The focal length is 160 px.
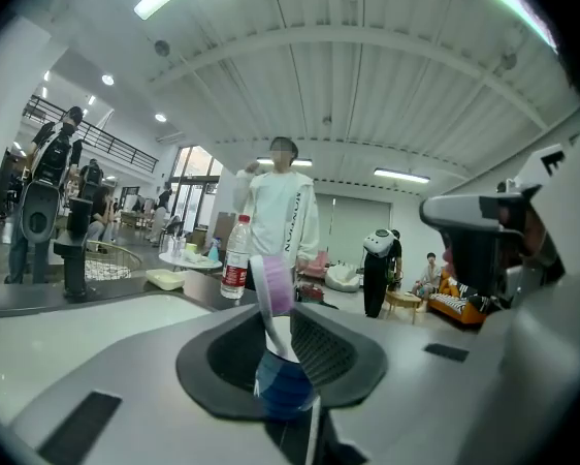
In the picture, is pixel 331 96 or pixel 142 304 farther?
pixel 331 96

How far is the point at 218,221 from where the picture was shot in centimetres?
464.3

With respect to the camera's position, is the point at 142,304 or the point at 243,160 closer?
the point at 142,304

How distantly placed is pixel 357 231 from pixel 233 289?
14.749 ft

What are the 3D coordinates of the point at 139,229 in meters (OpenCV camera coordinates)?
(-5.095, -0.083, 3.966)

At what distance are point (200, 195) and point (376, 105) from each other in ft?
16.60

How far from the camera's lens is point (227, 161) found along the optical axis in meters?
3.54

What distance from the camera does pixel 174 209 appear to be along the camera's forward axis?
468.7 cm

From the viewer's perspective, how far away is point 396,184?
3.67m

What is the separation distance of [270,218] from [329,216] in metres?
3.85

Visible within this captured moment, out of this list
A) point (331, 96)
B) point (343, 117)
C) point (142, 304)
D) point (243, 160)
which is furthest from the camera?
point (243, 160)

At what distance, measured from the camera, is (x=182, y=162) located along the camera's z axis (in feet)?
15.49

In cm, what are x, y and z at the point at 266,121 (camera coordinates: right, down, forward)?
(-36.7, -187.8, 227.5)

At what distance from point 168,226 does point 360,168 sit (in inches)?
177.68

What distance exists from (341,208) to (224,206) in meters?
3.56

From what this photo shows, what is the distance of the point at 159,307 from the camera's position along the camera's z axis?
0.23 metres

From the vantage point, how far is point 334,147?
260.2 centimetres

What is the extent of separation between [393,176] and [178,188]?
6.38 m

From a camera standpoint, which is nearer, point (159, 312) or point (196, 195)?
point (159, 312)

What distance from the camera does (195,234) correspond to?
4.58m

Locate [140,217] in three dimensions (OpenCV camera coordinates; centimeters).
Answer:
(-500.6, -50.6, 392.9)

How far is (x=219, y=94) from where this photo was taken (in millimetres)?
1683

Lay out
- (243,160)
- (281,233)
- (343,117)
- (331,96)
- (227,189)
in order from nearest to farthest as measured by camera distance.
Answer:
(281,233) < (331,96) < (343,117) < (243,160) < (227,189)
